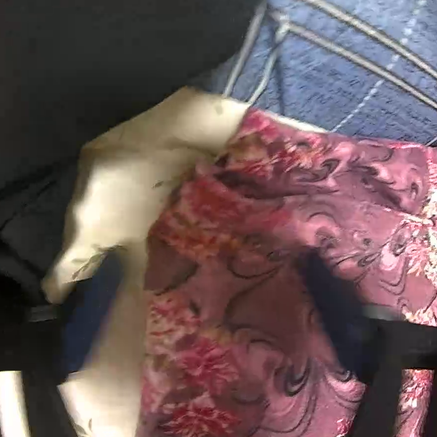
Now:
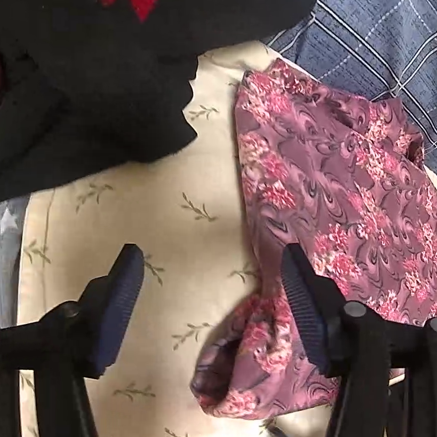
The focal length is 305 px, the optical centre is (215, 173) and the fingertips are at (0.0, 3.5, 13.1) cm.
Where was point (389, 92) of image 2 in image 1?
out of view
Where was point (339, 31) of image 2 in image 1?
[348, 40]
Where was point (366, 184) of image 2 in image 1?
[423, 302]
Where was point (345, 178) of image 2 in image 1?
[388, 306]
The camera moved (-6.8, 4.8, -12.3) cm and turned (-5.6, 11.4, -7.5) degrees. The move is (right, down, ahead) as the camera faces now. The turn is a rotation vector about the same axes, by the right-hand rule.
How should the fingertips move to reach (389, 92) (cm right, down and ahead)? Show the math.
In image 1: out of view, so can't triangulate
Estimated depth ≈ 27.8 cm
Right of the camera ≈ 18.6 cm
Down from the camera ≈ -8.7 cm
From the fingertips = (right, down, depth) - fingertips = (18.6, -8.7, 27.8) - (0.0, 3.5, 13.1) = (18.6, -12.2, 14.7) cm
Between the fingers? no
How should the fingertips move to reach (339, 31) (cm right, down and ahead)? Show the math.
In image 1: (348, 40)
Lens distortion: too large to triangulate
Estimated depth ≈ 22.7 cm
Right of the camera ≈ 10.7 cm
Down from the camera ≈ -12.2 cm
From the fingertips = (right, down, depth) - fingertips = (10.7, -12.2, 22.7) - (0.0, 3.5, 13.1) = (10.7, -15.7, 9.6) cm
Between the fingers? no
